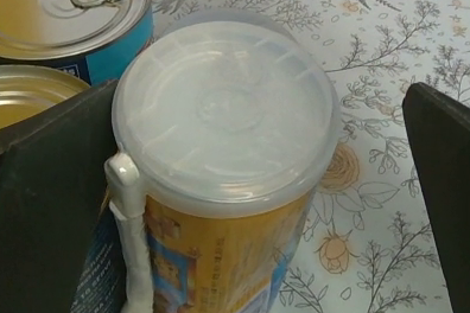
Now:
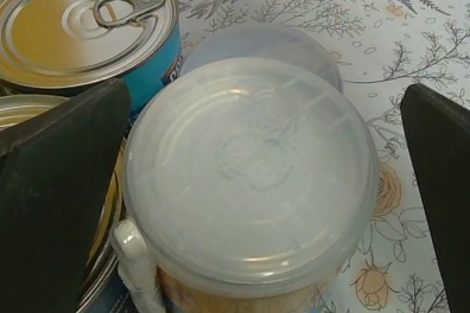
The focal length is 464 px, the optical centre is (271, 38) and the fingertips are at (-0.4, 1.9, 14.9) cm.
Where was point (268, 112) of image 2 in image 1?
[242, 69]
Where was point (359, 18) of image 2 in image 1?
[317, 13]
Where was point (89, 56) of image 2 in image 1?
[65, 33]
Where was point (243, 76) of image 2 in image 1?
[219, 40]
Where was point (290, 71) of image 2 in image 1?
[260, 34]
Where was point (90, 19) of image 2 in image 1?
[66, 0]
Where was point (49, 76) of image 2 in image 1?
[26, 49]
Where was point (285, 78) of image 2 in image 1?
[256, 40]
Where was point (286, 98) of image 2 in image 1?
[257, 58]
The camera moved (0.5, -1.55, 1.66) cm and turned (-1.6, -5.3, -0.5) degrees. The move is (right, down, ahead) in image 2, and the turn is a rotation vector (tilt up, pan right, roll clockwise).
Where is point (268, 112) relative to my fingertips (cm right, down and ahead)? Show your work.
In image 1: (242, 69)
Lens distortion: small
Corrected for the turn = (242, 69) rotated by (1.6, 5.3, 0.5) degrees = (285, 56)
Shift in y = 56 - 112 = -56 px
Pixels from centre = 56 - 38 = 18 px
Depth = (focal length * move down - pixels from centre * move ahead) / shift = (464 * (-1.55) - 18 * 1.66) / (-56) = (-719.2 - 29.88) / (-56) = -749.08 / (-56) = 13.4 cm
Right of the camera = (x - centre x) * depth / focal length = (268 - 271) * 13.4 / 464 = -0.1 cm
Down from the camera = (y - centre y) * depth / focal length = (112 - 38) * 13.4 / 464 = 2.1 cm
From the fingertips = (right, down, depth) - fingertips = (-0.1, 2.1, 13.4) - (-0.4, 1.9, 14.9) = (0.3, 0.2, -1.5) cm
Between the fingers? yes
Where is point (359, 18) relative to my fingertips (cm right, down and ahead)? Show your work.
In image 1: (317, 13)
Lens distortion: small
Corrected for the turn = (317, 13) rotated by (1.6, 5.3, 0.5) degrees = (361, 0)
Shift in y = 0 - 18 = -18 px
Pixels from centre = 0 - 38 = -38 px
Depth = (focal length * move down - pixels from centre * move ahead) / shift = (464 * (-1.55) - (-38) * 1.66) / (-18) = (-719.2 - (-63.08)) / (-18) = -656.12 / (-18) = 36.5 cm
Right of the camera = (x - centre x) * depth / focal length = (359 - 271) * 36.5 / 464 = 6.9 cm
Down from the camera = (y - centre y) * depth / focal length = (18 - 38) * 36.5 / 464 = -1.6 cm
From the fingertips = (right, down, depth) - fingertips = (6.9, -1.6, 36.5) - (-0.4, 1.9, 14.9) = (7.3, -3.5, 21.6) cm
Between the fingers? no
